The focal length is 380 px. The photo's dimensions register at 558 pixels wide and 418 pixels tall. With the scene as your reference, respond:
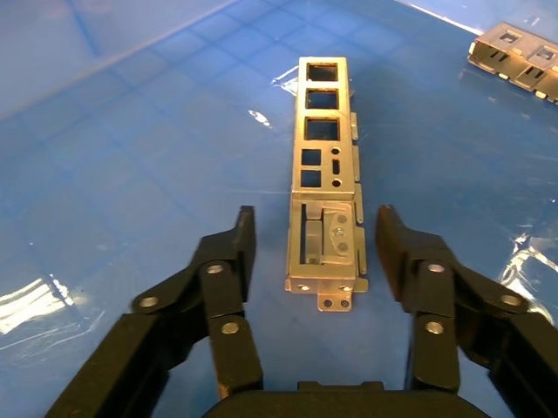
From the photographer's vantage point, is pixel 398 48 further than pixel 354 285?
Yes

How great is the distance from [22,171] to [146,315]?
0.498 ft

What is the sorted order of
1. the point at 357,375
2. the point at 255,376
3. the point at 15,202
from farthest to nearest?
1. the point at 15,202
2. the point at 357,375
3. the point at 255,376

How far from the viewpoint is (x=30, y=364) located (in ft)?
0.498

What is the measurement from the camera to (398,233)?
138 mm

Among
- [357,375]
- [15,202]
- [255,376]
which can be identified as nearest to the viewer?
[255,376]

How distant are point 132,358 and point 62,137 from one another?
17.3 centimetres

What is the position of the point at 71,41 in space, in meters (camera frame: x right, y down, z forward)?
(-0.122, -0.099, 0.229)

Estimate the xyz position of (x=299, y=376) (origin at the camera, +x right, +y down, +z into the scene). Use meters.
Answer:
(0.008, 0.065, 0.145)

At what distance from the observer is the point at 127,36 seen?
0.813 feet

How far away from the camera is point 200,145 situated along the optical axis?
0.209 meters

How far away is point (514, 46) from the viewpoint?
0.727 ft

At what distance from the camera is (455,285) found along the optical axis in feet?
0.377

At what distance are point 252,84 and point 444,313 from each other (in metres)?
0.181

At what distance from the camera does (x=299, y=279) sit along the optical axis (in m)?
0.145

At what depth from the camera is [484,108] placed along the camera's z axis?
21.5cm

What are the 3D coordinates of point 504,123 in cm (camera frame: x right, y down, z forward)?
(12.7, -4.9, 20.8)

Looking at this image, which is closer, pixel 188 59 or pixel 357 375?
pixel 357 375

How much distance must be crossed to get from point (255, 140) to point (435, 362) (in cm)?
15.4

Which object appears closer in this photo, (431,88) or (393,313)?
(393,313)

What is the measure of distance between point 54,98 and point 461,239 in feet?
0.791

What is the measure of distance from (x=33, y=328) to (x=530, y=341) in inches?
6.99

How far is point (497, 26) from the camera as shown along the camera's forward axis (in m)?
0.233
